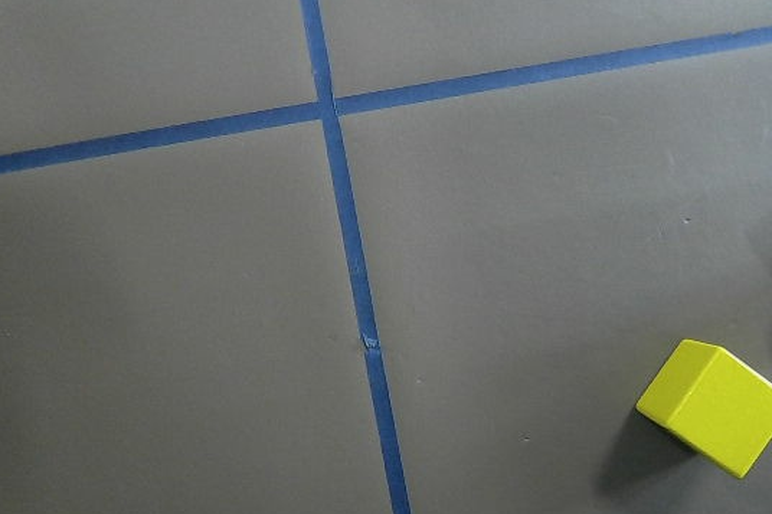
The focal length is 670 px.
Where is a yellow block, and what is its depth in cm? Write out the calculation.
Position in the image: (703, 396)
Endpoints: (664, 367), (766, 441)
Size in the image = sqrt((766 - 664)^2 + (441 - 367)^2) = 126 px
Real size ≈ 6.3 cm
Depth = focal length * real size / size in the image = 670 * 6.3 / 126 = 33.5 cm
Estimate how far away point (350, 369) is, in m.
0.377
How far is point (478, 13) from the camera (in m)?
0.376
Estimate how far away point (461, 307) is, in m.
0.379
